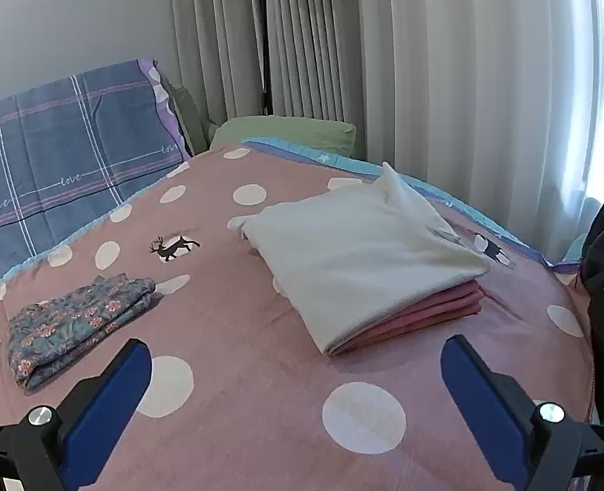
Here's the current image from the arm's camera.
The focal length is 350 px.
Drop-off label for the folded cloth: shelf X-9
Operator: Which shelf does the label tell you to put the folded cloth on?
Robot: The label says shelf X-9.
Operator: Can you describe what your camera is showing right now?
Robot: I see folded cloth items lying on a bed with a spotted cover, with pale curtains behind it and my two gripper fingers at the lower edges.
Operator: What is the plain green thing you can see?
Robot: It looks like a green pillow.
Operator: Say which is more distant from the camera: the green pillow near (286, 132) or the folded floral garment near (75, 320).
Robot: green pillow
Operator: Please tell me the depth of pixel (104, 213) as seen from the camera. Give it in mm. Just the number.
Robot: 927
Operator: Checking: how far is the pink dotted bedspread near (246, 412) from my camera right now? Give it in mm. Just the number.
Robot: 270
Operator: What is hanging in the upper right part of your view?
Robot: Those are pale, pleated curtains.
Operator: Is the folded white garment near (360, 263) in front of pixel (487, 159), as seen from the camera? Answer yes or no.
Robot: Yes
